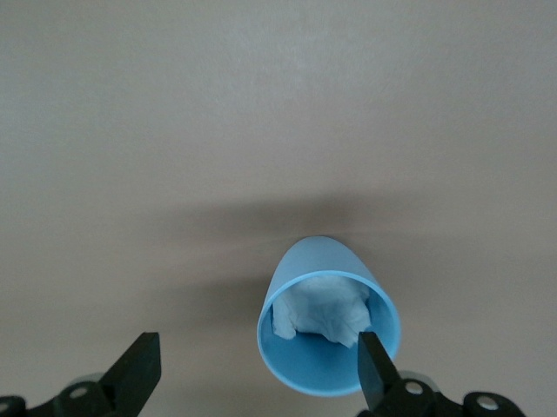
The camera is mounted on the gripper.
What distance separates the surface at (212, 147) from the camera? approx. 266 millimeters
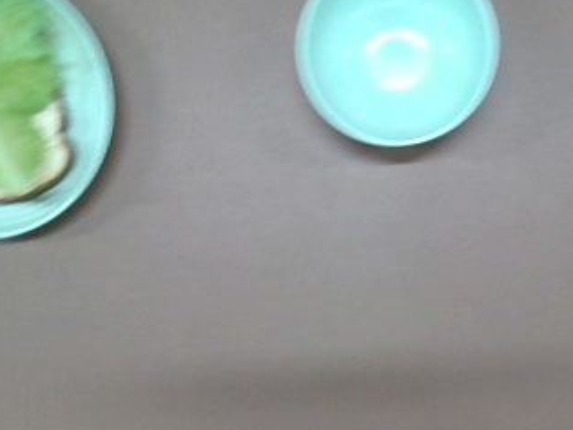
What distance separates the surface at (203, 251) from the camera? approx. 560 millimeters
